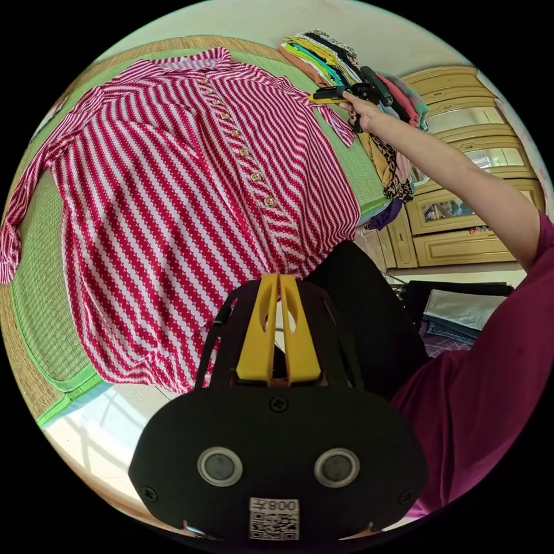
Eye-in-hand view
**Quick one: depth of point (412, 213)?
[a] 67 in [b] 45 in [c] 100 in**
[b]

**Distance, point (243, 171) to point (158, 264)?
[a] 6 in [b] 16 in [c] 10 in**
[a]

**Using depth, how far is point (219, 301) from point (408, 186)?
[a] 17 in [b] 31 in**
[b]

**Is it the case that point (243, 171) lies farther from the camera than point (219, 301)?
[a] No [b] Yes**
[b]

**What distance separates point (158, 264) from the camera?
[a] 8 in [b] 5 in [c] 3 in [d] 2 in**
[b]

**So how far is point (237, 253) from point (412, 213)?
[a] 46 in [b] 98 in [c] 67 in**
[c]

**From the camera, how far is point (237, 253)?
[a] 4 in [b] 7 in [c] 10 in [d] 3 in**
[b]

